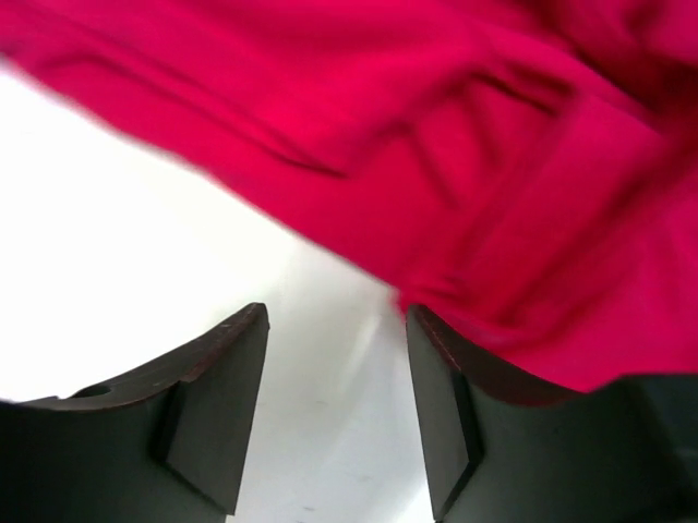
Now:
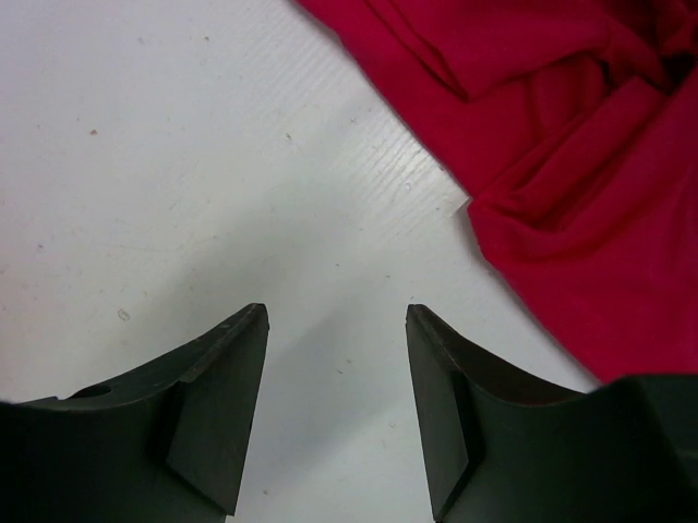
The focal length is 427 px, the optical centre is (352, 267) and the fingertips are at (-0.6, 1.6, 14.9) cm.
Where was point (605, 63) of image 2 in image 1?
[502, 83]
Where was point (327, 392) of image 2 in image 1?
out of view
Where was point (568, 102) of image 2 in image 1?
[478, 149]
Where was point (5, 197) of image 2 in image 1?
out of view
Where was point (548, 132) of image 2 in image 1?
[465, 192]
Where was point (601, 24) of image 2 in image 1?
[475, 36]
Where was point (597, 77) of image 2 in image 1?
[503, 106]
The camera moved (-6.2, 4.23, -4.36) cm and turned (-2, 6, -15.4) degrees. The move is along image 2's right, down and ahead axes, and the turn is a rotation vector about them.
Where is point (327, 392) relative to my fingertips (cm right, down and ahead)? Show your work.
Match in image 1: out of view, so can't triangulate
Estimated depth ~ 24.1 cm
Right of the camera = (x - centre x) * depth / focal length = (327 - 352) * 24.1 / 427 = -1.4 cm
Down from the camera = (y - centre y) * depth / focal length = (392 - 267) * 24.1 / 427 = 7.1 cm
From the fingertips = (right, down, depth) - fingertips = (-1.4, 7.1, 24.1) - (-0.6, 1.6, 14.9) = (-0.8, 5.5, 9.2) cm
Between the fingers? no
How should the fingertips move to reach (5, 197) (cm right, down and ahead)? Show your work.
Match in image 1: out of view, so can't triangulate
Estimated depth ~ 22.5 cm
Right of the camera ~ -18.6 cm
Down from the camera ~ -3.7 cm
From the fingertips = (right, down, depth) - fingertips = (-18.6, -3.7, 22.5) - (-0.6, 1.6, 14.9) = (-18.0, -5.3, 7.6) cm
Between the fingers? no
